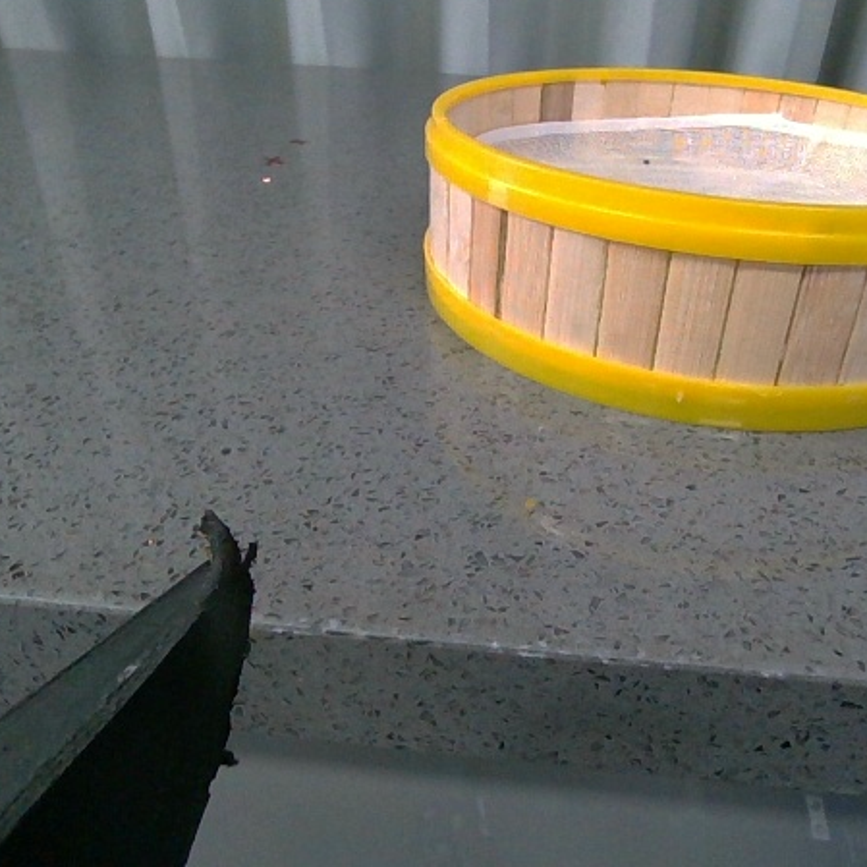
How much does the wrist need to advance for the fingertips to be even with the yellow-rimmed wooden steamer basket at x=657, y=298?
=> 12.6cm.
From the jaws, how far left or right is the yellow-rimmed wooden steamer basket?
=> Right by 3.7cm.
